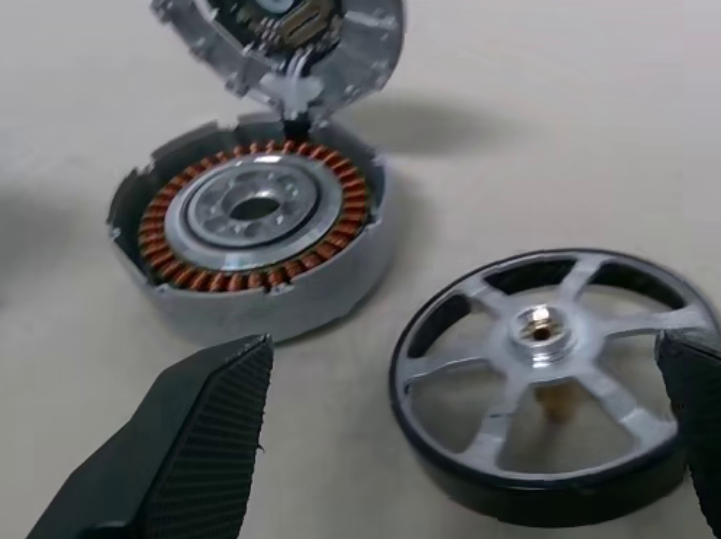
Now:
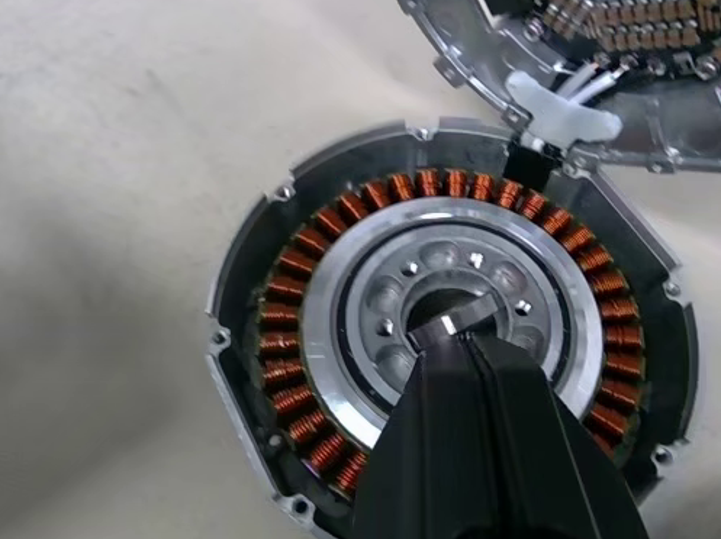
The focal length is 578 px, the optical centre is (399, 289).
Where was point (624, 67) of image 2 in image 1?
[308, 51]
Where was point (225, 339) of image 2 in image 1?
[116, 233]
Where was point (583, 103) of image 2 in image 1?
[298, 77]
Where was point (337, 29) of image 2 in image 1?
[192, 111]
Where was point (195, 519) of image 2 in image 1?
[118, 362]
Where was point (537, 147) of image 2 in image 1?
[294, 117]
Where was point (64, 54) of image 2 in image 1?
[14, 160]
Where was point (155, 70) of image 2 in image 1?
[75, 155]
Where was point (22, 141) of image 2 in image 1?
out of view
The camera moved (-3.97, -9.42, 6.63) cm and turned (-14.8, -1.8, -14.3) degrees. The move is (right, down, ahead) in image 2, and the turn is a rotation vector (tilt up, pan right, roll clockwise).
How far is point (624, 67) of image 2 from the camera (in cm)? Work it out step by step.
In image 1: (308, 51)
Lens distortion: small
Corrected for the turn = (308, 51) rotated by (14.8, 1.8, 14.3) degrees = (405, -163)
Shift in y = -163 - 67 = -230 px
Pixels from centre = -163 - 289 = -452 px
Depth = (focal length * move down - pixels from centre * move ahead) / shift = (578 * (-9.42) - (-452) * 6.63) / (-230) = (-5444.76 - (-2996.76)) / (-230) = -2448 / (-230) = 10.6 cm
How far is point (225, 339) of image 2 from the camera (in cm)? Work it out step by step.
In image 1: (116, 233)
Lens distortion: small
Corrected for the turn = (116, 233) rotated by (14.8, 1.8, 14.3) degrees = (160, 6)
Shift in y = 6 - 339 = -333 px
Pixels from centre = 6 - 289 = -283 px
Depth = (focal length * move down - pixels from centre * move ahead) / shift = (578 * (-9.42) - (-283) * 6.63) / (-333) = (-5444.76 - (-1876.29)) / (-333) = -3568.47 / (-333) = 10.7 cm
